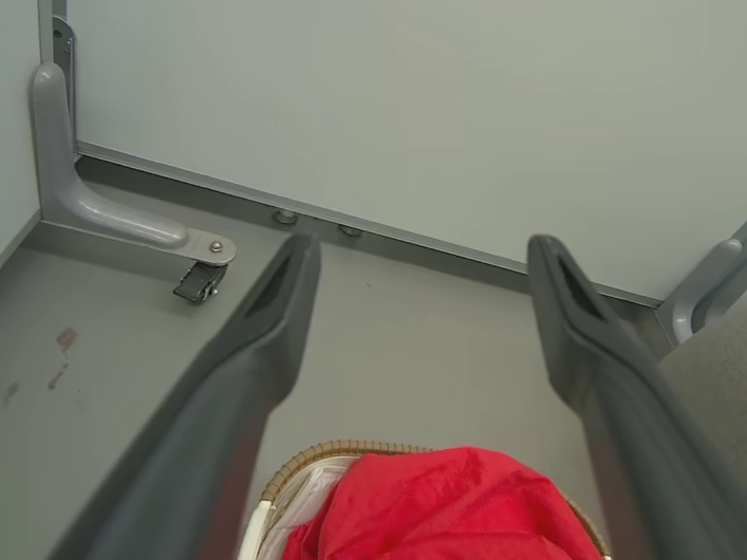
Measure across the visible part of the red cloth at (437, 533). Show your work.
True size ≈ 23.0 cm
Opposite edges: (292, 533), (585, 533)
Size in pixels = 585 - 292 = 293 px
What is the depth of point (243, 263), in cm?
70.9
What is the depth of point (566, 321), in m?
0.083
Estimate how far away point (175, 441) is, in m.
0.062
